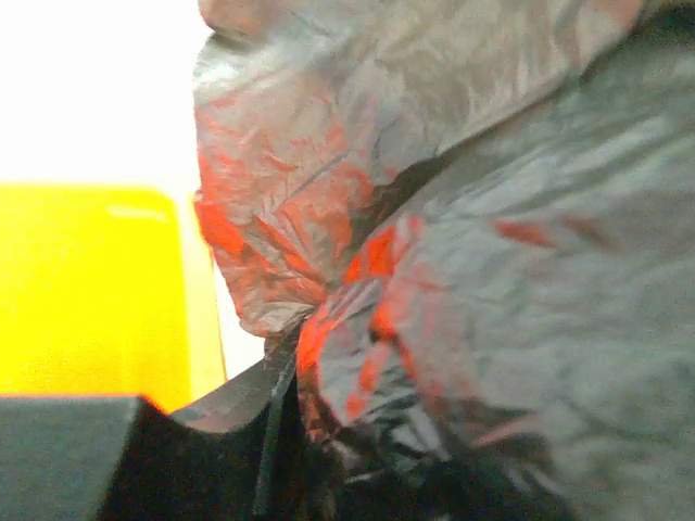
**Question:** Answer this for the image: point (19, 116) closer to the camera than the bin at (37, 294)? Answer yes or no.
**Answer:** no

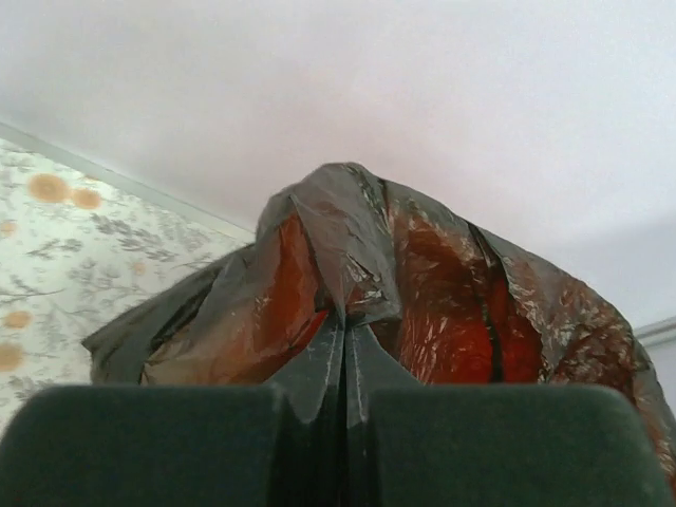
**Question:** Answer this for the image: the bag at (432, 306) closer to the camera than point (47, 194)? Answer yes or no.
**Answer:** yes

